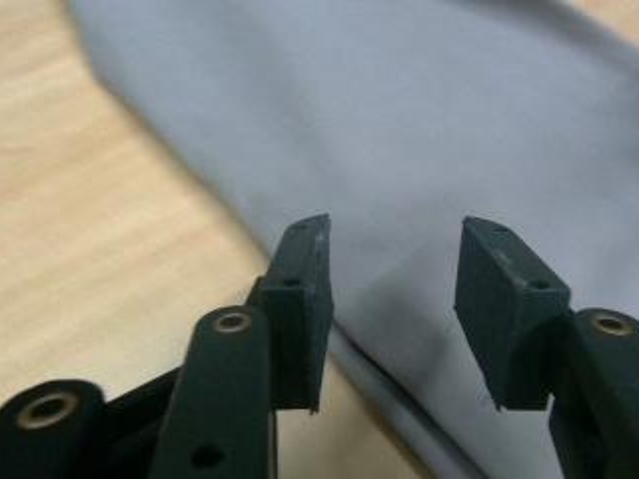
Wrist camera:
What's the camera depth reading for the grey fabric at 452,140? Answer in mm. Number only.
166
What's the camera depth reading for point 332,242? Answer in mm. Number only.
145
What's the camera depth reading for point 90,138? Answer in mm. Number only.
179
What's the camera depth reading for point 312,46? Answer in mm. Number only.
202
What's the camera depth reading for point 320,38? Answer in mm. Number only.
205
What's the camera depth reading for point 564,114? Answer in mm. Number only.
170
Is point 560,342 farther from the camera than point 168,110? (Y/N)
N
